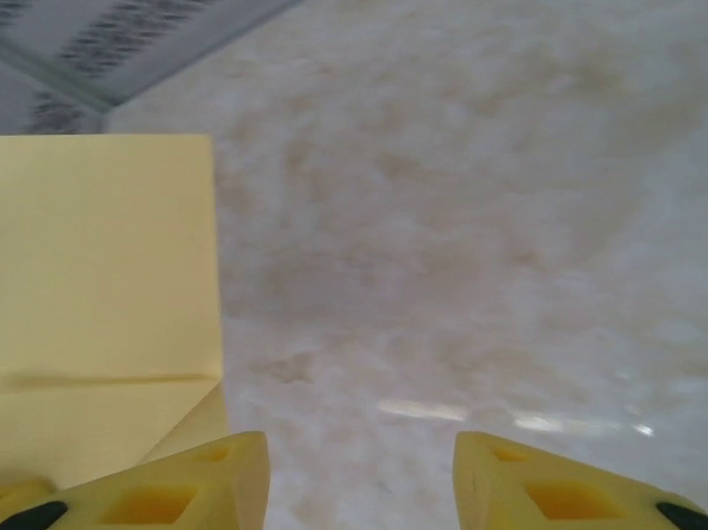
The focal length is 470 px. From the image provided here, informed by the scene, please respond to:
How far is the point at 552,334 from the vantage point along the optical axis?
29.2 cm

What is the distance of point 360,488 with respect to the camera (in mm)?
340

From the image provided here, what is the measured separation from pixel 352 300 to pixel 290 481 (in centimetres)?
15.7

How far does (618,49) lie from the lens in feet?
1.041

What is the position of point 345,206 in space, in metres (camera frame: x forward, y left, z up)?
(0.423, 0.008, 0.052)

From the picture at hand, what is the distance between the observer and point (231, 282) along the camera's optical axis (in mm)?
486

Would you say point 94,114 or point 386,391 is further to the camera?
point 94,114

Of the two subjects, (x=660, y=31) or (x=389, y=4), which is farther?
(x=389, y=4)

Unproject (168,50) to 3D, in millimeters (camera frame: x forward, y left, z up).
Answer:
(699, 274, 317)

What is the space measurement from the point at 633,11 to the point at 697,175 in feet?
0.429

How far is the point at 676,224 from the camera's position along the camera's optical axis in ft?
0.884

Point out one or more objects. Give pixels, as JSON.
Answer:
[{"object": "sheet", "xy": [97, 284]}]

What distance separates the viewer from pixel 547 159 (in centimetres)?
32.6

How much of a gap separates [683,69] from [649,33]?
3.7 centimetres

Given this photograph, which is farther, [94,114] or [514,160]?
[94,114]

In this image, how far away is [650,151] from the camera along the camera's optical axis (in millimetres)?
288

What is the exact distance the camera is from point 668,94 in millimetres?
291

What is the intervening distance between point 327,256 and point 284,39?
291 millimetres
